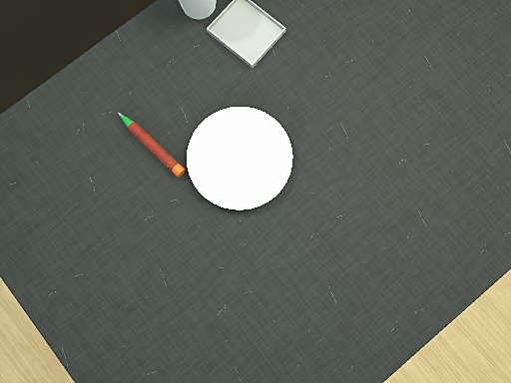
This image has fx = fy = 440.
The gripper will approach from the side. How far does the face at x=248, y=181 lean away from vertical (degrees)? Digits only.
89
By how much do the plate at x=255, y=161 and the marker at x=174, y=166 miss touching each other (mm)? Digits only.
7
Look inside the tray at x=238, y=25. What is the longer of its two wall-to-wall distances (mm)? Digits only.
98
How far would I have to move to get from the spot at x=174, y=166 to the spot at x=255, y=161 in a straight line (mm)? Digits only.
129
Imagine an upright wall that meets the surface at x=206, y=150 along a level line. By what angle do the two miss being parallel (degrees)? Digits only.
67
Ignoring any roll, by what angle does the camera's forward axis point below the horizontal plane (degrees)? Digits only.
81
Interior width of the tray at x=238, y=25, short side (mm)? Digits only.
83
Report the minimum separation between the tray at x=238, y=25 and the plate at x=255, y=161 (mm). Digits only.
75
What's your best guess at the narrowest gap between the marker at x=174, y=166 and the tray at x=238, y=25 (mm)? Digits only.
198
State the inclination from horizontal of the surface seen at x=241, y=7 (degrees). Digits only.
1
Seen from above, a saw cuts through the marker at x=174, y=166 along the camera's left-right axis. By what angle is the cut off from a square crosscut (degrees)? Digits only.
44
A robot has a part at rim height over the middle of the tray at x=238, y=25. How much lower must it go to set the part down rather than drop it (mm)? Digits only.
9
